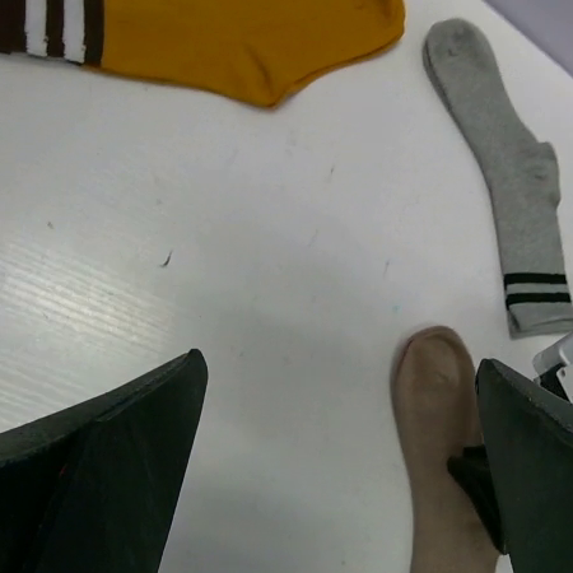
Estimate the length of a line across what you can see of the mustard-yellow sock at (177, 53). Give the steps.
Real span ≈ 25.2 cm
Opposite edges: (28, 53), (374, 53)
Span in the image = 374 - 28 = 346 px
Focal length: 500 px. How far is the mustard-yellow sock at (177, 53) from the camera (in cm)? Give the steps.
Depth = focal length · real span / span in the image = 500 · 25.2 / 346 = 36.4 cm
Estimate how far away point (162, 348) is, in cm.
31.9
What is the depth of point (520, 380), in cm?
12.0
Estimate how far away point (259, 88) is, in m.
0.37
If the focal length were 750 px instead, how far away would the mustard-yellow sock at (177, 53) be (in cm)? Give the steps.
Depth = focal length · real span / span in the image = 750 · 25.2 / 346 = 54.6 cm
